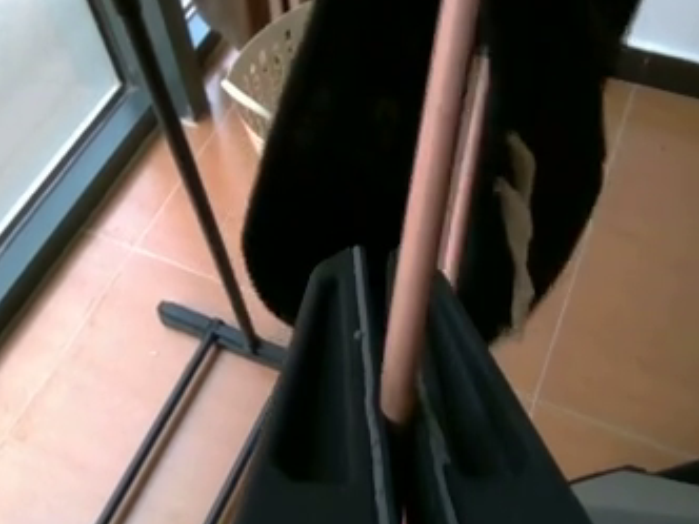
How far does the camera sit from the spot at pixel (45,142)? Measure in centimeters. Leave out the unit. 138.3
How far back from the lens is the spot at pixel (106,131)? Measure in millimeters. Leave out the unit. 1493
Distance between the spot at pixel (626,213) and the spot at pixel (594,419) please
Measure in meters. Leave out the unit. 0.457
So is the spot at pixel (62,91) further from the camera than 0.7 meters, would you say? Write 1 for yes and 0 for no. 1
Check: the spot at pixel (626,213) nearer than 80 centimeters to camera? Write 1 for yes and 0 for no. 0
